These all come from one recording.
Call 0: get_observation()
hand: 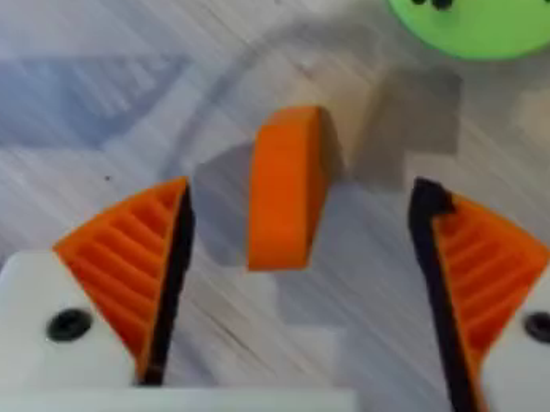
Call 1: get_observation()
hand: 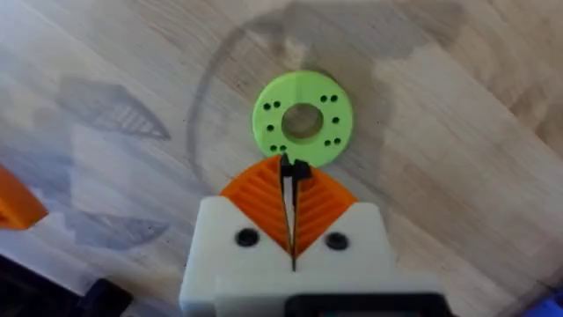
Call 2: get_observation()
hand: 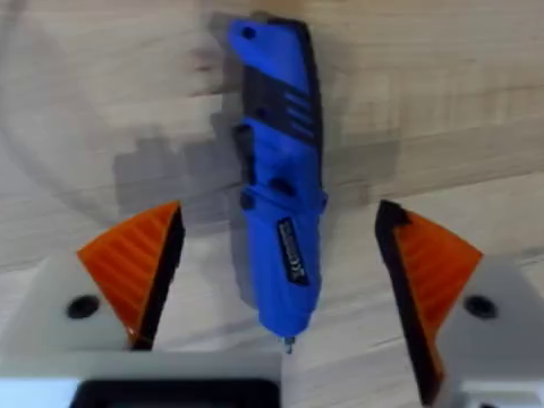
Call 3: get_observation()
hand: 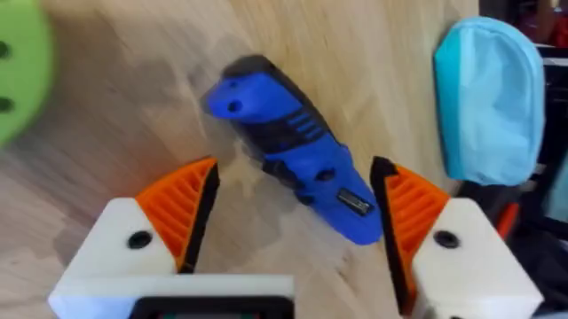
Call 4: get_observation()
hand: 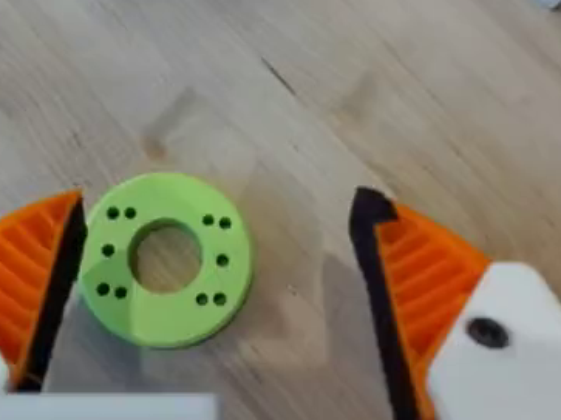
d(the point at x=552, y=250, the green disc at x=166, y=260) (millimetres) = 214
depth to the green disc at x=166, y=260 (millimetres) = 295
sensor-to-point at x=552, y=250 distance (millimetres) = 338
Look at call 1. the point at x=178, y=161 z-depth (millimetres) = 314
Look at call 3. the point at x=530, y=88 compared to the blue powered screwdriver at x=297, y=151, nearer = blue powered screwdriver at x=297, y=151
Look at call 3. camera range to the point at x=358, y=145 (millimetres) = 307
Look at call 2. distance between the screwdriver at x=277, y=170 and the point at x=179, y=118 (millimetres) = 67
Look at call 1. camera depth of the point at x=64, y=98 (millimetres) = 292
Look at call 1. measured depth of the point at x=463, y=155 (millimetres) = 309
